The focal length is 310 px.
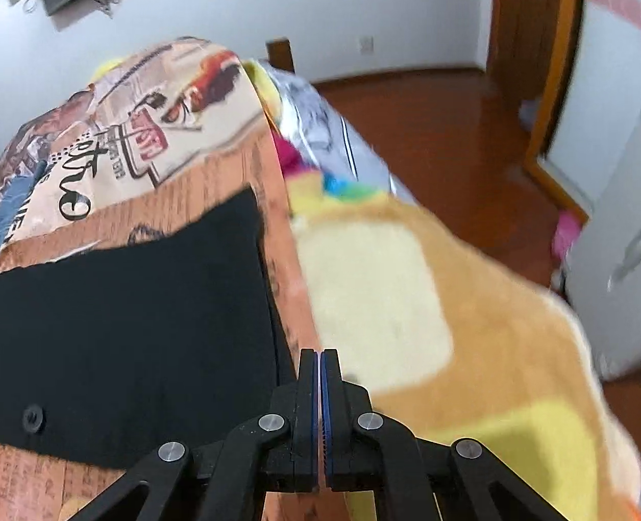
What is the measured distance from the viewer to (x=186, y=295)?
7.42 inches

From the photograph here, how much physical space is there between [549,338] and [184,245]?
24.9 centimetres

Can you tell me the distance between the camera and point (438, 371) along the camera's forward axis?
131mm

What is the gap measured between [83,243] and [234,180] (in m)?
0.19

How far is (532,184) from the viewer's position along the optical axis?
1017 mm

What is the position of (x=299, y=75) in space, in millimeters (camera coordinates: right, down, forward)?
(-103, -986, 1471)

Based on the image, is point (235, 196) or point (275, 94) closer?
point (235, 196)

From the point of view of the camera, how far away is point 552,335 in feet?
0.44

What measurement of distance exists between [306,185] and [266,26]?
57.14 inches

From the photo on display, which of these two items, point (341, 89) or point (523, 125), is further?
point (341, 89)

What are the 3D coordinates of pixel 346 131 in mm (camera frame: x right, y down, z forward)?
(32, -159, 364)

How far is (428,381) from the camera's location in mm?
129

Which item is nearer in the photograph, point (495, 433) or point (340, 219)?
point (495, 433)

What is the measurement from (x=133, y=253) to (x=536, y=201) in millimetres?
1230

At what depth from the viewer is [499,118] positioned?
4.382 ft

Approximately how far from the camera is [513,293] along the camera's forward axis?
173 millimetres

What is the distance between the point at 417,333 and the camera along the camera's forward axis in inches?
5.84

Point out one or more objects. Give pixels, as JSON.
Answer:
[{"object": "black button", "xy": [33, 417]}]
